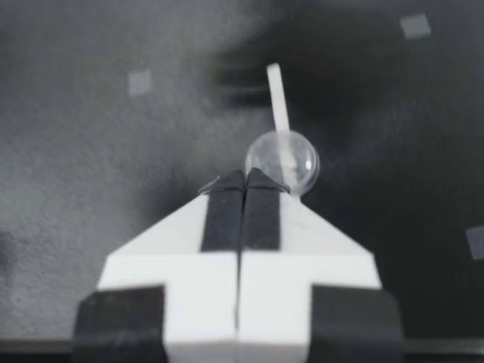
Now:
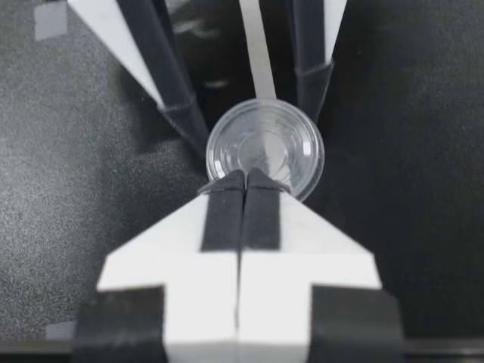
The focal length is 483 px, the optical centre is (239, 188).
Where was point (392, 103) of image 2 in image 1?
[364, 139]
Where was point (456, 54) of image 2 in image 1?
[406, 110]
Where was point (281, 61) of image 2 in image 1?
[294, 111]
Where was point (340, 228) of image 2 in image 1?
[329, 216]
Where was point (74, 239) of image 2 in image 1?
[150, 221]
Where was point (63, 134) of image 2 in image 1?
[145, 153]
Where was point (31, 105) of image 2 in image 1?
[123, 135]
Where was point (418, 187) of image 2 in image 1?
[380, 191]
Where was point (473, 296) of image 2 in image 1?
[413, 258]
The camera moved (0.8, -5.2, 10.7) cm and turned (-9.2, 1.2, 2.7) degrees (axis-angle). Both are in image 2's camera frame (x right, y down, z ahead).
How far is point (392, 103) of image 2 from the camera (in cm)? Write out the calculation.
Same point in image 1: (364, 139)
Lens distortion: small
Without the rotation = (364, 139) rotated by (9.2, -1.2, -2.7) degrees = (353, 53)
Parallax in y = 53 - 103 = -50 px
Pixels from centre = 53 - 188 = -135 px
Depth = (focal length * move down - pixels from centre * move ahead) / parallax = (483 * (-5.2) - (-135) * 10.7) / (-50) = (-2511.6 - (-1444.5)) / (-50) = -1067.1 / (-50) = 21.3 cm
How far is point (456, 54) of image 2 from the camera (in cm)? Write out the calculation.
Same point in image 1: (406, 110)
Lens distortion: small
Without the rotation = (406, 110) rotated by (9.2, -1.2, -2.7) degrees = (396, 20)
Parallax in x = 396 - 456 = -60 px
Pixels from centre = 396 - 239 = 157 px
Depth = (focal length * move right - pixels from centre * move ahead) / parallax = (483 * 0.8 - 157 * 10.7) / (-60) = (386.4 - 1679.9) / (-60) = -1293.5 / (-60) = 21.6 cm
